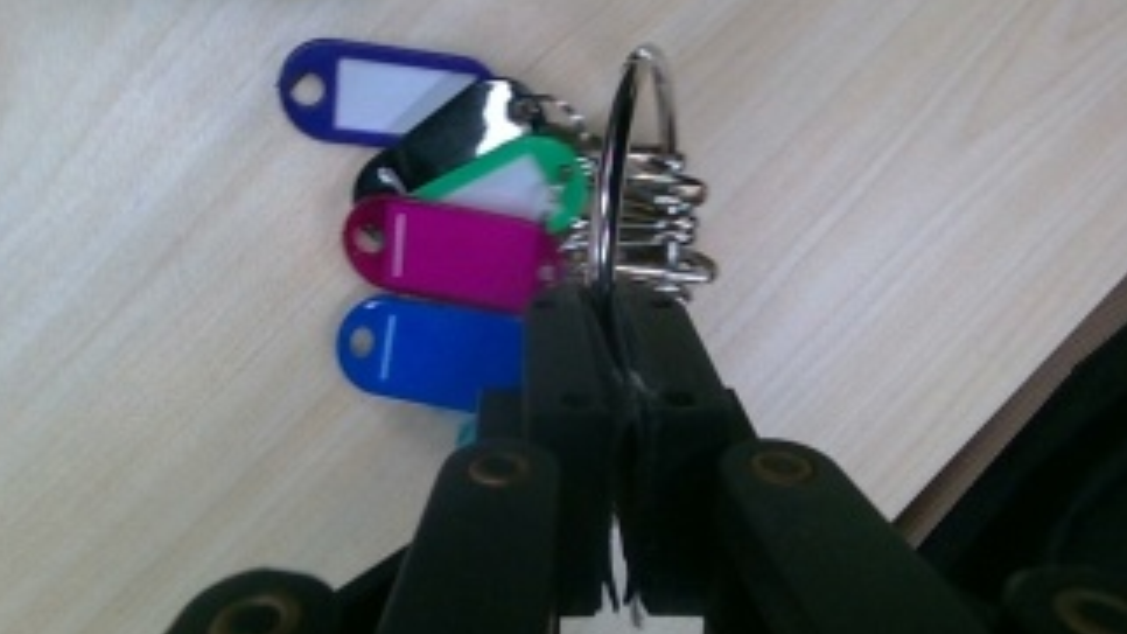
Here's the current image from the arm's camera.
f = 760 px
The estimate for the length of the purple tag located at (477, 257) is 0.05 m.
